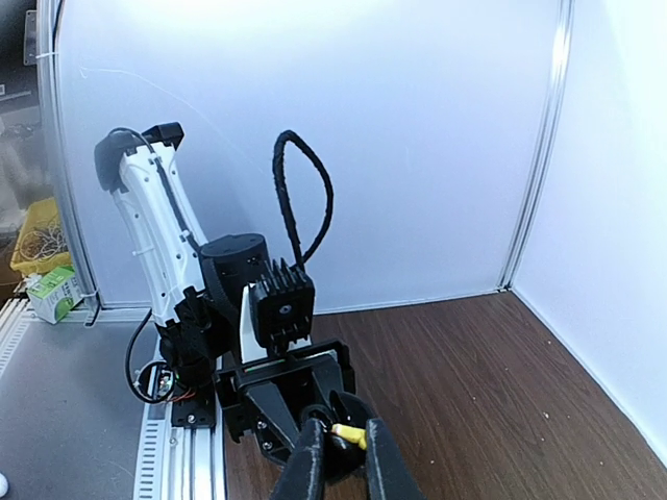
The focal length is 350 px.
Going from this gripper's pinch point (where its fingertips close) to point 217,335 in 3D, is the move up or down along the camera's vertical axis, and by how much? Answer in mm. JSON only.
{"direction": "down", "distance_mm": 31}

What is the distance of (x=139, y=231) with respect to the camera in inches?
15.67

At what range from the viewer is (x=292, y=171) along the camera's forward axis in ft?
2.044

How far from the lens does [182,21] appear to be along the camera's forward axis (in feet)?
1.460

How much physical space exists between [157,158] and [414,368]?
0.524 meters

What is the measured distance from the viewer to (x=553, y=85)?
654 mm

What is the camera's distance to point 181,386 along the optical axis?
1.618 feet

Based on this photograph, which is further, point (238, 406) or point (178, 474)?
point (178, 474)

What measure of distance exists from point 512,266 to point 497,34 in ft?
1.910

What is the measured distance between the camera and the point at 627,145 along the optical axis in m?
0.511

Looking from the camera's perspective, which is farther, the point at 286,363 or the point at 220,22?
the point at 220,22

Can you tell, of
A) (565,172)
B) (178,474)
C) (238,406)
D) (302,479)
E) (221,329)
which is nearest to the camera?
(302,479)

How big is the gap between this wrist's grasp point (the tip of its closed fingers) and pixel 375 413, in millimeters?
470

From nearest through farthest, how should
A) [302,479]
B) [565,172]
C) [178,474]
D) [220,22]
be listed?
[302,479] → [178,474] → [220,22] → [565,172]

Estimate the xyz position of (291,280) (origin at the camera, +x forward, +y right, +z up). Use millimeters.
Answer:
(189, -26, -18)

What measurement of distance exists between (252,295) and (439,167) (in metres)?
0.597

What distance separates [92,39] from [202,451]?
2.186 ft

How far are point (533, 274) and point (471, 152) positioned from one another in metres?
0.358

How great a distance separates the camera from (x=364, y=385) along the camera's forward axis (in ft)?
1.837

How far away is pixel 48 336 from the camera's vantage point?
1.771 ft

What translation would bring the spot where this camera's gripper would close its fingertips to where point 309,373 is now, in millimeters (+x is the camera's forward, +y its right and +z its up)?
(135, -22, -30)

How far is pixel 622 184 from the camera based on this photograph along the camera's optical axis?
535mm

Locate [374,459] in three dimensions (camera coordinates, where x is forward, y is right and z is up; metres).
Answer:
(0.070, 0.008, -0.048)

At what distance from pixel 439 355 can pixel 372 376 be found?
0.144 m

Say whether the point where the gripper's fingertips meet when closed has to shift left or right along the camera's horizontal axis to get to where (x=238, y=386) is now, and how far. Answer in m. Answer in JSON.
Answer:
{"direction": "left", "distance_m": 0.067}

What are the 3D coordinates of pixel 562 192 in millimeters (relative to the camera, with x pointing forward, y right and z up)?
(698, 516, 129)

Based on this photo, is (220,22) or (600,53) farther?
(600,53)
